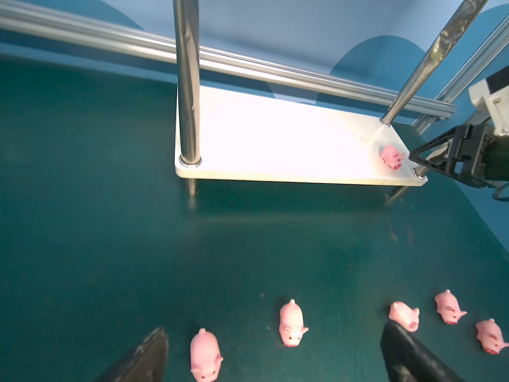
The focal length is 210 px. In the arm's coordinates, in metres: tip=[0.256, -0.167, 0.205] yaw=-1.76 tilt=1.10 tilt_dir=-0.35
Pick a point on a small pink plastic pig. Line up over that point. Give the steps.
Small pink plastic pig: pixel (206, 360)
Spot straight below the gripper: (221, 357)
Gap right in the picture ≈ -0.016 m
Gap up in the picture ≈ -0.002 m
Picture right, in the arm's axes = (cos(yaw), sin(yaw)) = (cos(-1.76), sin(-1.76)) = (-0.188, -0.982)
Picture up, in the arm's axes = (-sin(yaw), cos(yaw)) = (0.982, -0.188)
Move = gap right · picture right + gap up · picture up = -0.016 · (-0.188, -0.982) + (-0.002) · (0.982, -0.188) = (0.001, 0.016) m
New position = tip + move = (0.256, -0.167) + (0.001, 0.016) = (0.257, -0.151) m
Length of the move = √(0.001² + 0.016²) = 0.016 m
Already lined up (within 0.02 m)? 0.016 < 0.02, so yes
